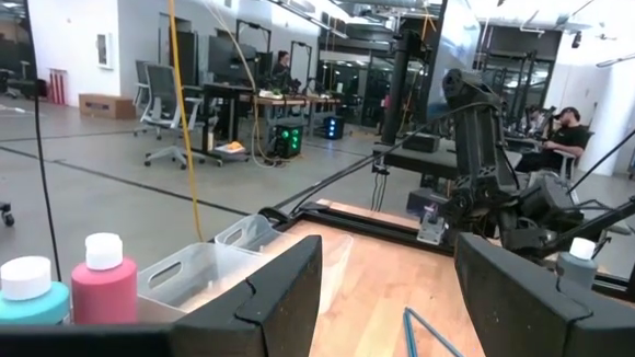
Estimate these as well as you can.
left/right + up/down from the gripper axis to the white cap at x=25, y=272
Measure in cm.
left 25.4 centimetres, down 9.6 centimetres

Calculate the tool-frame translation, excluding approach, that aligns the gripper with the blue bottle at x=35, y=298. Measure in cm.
left 25.0 centimetres, down 11.7 centimetres

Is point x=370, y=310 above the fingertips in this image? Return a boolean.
false

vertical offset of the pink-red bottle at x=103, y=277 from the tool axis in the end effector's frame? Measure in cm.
down 12.8 centimetres

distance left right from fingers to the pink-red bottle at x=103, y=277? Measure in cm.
left 23.1 centimetres

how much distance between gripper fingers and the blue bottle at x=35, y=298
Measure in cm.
approximately 30.2 centimetres

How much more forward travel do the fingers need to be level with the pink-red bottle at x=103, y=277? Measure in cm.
approximately 16.5 centimetres

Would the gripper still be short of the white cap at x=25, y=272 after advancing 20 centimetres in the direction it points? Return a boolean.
false

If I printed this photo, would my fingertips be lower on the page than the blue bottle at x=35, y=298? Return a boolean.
false

